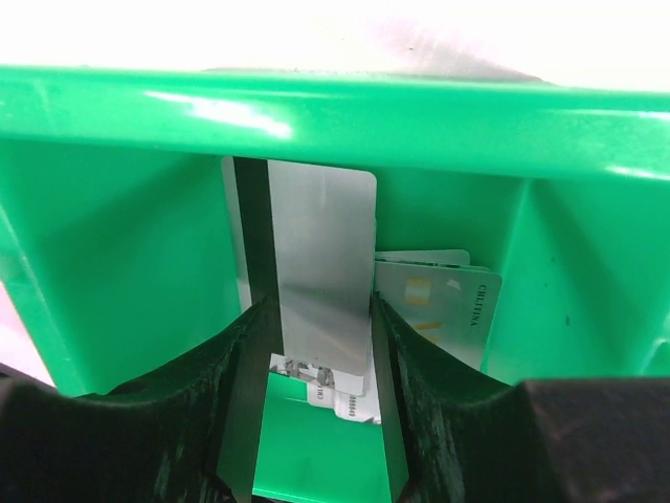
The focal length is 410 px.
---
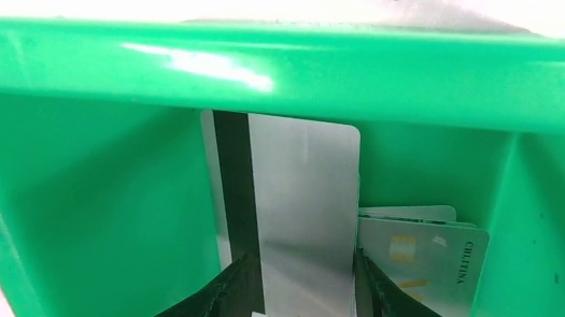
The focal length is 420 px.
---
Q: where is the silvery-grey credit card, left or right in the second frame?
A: Right.
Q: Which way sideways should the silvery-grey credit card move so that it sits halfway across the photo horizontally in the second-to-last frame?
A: Left.
